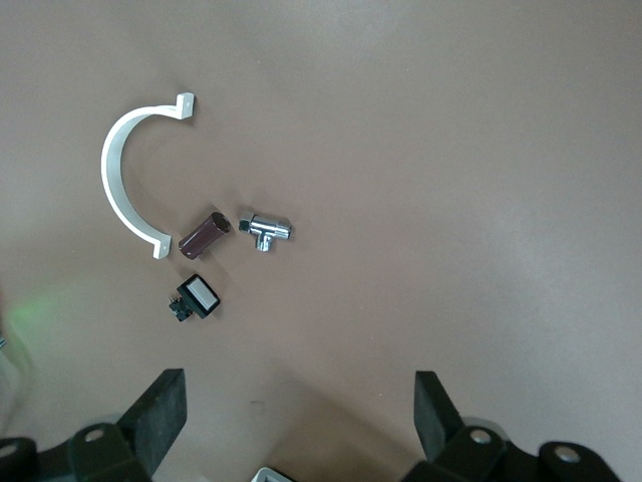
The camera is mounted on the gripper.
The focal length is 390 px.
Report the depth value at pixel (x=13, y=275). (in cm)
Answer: That's 55.5 cm.
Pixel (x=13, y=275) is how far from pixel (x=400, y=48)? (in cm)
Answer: Just about 60.0 cm.
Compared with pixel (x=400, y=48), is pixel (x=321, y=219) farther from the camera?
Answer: yes
